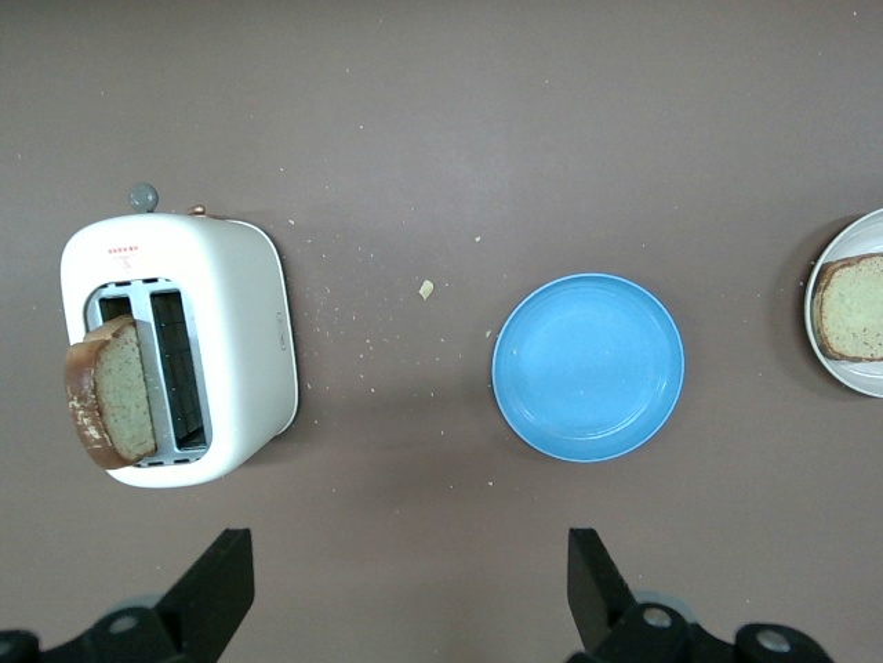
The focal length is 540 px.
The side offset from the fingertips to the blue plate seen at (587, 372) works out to 16.0 cm to the right.
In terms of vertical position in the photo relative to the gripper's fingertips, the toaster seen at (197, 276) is further up.
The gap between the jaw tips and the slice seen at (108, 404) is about 31.1 cm.
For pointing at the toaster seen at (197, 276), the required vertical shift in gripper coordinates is up.
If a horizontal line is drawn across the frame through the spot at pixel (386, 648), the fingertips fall above it.
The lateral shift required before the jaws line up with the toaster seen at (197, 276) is 18.1 cm to the left.
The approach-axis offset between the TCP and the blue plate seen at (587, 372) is 40.5 cm.
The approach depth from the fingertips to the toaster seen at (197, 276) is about 25.4 cm.
